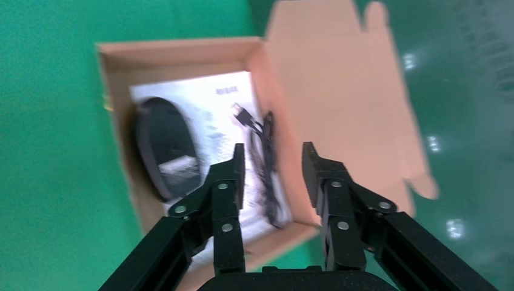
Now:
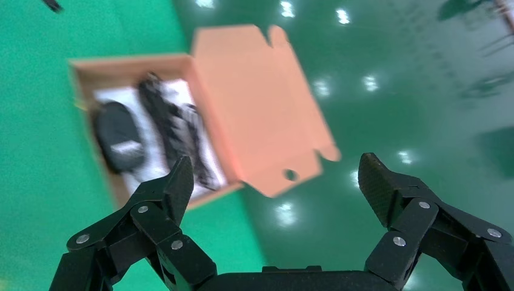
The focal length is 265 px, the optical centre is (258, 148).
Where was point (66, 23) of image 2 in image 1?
out of view
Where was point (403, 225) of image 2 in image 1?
on the gripper
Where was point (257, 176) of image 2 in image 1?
hidden
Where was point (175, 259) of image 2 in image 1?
on the gripper
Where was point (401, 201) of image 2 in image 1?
on the gripper
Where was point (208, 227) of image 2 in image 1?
hidden
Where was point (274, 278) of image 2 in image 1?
on the gripper
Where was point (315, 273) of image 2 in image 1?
on the gripper
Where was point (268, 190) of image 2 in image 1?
hidden
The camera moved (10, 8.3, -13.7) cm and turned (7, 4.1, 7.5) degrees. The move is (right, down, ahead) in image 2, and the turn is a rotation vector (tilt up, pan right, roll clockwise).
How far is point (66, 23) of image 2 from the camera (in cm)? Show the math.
In image 1: out of view, so can't triangulate
Depth by eye ≈ 43.2 cm
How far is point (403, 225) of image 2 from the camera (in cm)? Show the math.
In image 1: it moves with the camera, so can't triangulate
Depth by eye ≈ 8.7 cm
